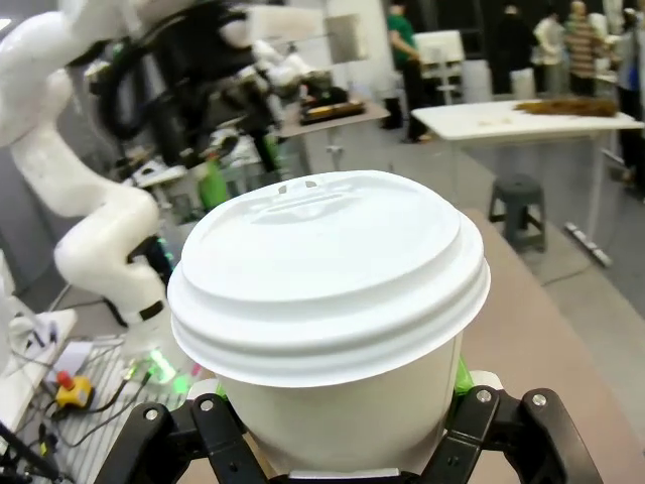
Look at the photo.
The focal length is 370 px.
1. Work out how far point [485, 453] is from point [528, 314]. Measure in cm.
25.7cm
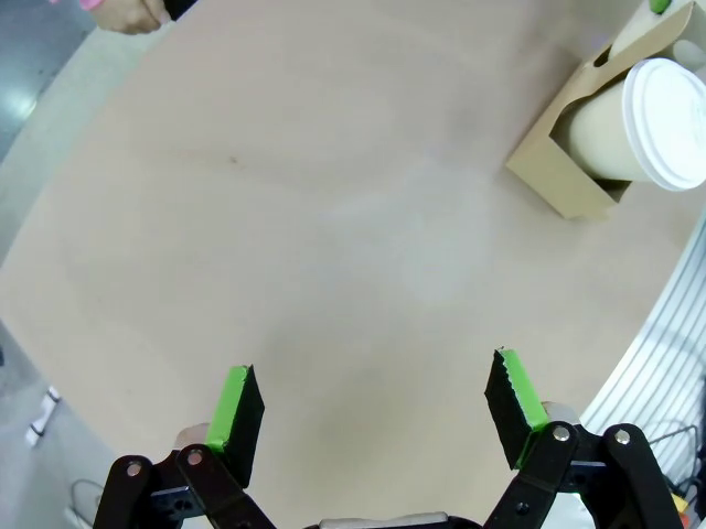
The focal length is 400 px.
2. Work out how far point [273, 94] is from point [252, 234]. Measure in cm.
13.7cm
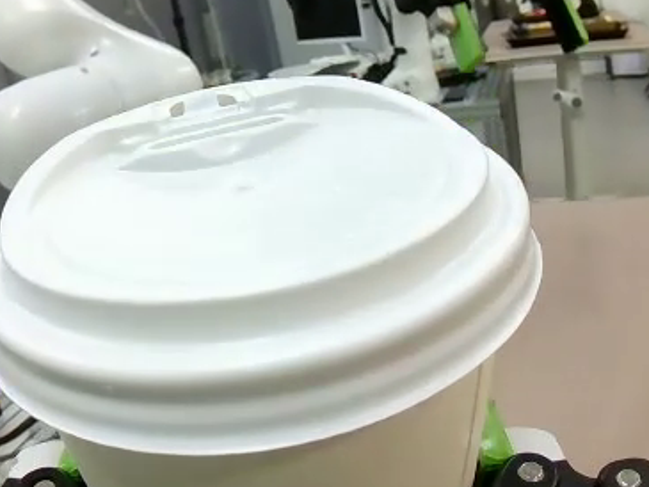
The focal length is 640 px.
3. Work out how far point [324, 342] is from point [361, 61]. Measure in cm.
291.6cm
